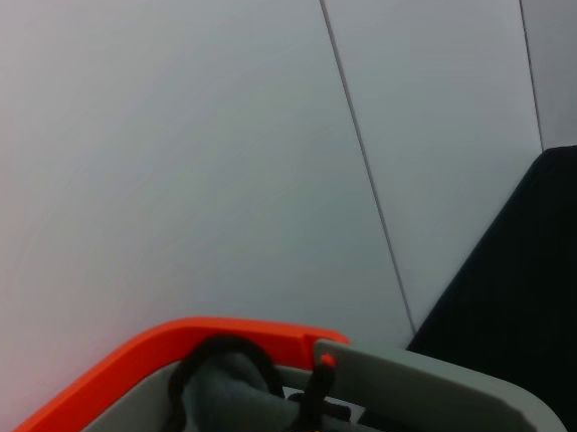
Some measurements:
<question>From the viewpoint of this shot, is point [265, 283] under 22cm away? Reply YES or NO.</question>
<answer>NO</answer>
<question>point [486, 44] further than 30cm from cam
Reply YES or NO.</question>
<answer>YES</answer>
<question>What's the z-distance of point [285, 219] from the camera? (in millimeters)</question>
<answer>455mm</answer>
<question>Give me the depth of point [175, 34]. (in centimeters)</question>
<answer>37.7cm</answer>
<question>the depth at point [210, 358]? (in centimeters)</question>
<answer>33.1cm</answer>
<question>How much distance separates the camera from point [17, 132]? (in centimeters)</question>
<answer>30.9cm</answer>
